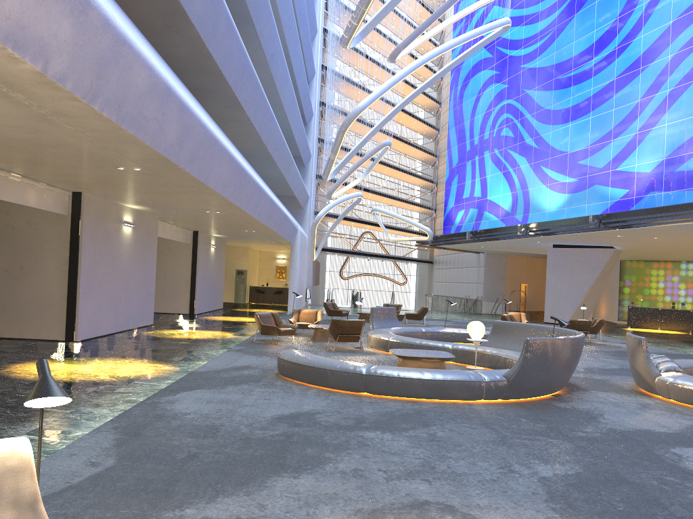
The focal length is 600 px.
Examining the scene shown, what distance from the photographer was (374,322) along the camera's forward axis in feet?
54.8

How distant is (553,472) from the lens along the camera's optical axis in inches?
221

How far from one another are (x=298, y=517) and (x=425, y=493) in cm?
116

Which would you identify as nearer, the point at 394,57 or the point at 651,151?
the point at 394,57

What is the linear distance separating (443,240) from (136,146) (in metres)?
30.0

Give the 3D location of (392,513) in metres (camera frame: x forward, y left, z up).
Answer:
(4.42, -0.34, -1.73)

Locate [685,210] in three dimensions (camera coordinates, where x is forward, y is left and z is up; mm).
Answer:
(19398, -10954, 2250)

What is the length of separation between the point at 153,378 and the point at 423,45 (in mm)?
54180

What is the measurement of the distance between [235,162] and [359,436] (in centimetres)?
810

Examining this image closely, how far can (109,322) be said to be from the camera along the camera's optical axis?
1551 cm

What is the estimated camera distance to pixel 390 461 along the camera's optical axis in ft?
18.7

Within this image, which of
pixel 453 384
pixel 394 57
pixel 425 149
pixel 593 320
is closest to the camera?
pixel 453 384

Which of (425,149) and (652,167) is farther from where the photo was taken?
(425,149)

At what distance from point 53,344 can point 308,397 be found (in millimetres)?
7454

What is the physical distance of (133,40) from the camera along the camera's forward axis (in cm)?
674

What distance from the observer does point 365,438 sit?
6.48 m

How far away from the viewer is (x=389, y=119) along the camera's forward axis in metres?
26.1

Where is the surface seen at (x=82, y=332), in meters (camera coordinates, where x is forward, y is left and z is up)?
(13.97, 6.14, -1.22)

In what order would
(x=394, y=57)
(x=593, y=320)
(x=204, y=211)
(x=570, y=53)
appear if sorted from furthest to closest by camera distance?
(x=570, y=53), (x=593, y=320), (x=394, y=57), (x=204, y=211)

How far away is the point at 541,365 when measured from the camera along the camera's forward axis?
9012 millimetres

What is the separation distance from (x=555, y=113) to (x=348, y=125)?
1231 centimetres

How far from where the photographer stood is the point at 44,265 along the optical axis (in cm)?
1371

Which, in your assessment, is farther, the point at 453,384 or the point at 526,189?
the point at 526,189
